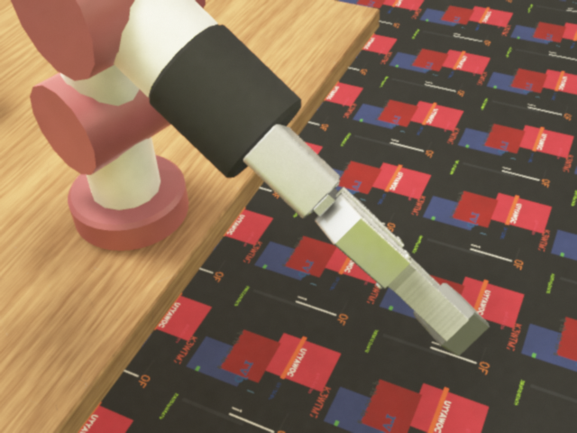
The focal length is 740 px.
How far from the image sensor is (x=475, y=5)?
2.573 m

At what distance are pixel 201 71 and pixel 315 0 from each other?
65.4 cm

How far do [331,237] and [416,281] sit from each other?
65 millimetres

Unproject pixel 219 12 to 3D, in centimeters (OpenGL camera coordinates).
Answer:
(-9.8, 28.9, -104.4)

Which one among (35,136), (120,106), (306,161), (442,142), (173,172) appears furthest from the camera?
(442,142)

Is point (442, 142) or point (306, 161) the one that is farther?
point (442, 142)

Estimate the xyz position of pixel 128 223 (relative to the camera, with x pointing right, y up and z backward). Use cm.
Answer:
(-14.9, -0.6, -68.6)

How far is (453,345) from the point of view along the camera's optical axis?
0.478 meters

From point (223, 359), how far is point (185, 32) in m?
1.154

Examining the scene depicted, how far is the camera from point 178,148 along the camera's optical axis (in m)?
0.822

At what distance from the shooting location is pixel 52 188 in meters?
0.780

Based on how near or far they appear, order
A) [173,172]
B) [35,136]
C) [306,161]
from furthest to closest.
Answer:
[35,136], [173,172], [306,161]

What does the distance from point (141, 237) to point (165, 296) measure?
6.3 cm

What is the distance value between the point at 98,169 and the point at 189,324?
998 mm

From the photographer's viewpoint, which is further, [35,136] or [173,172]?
[35,136]

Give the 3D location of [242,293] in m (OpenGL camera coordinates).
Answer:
(-0.102, -0.174, -1.659)

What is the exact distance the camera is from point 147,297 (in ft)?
2.185

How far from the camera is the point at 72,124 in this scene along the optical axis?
61.1cm

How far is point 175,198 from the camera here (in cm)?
70.9

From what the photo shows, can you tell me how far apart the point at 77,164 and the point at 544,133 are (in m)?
1.666

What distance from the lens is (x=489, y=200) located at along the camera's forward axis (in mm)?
1852

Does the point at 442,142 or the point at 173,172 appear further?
the point at 442,142

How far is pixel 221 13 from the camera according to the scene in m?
1.040
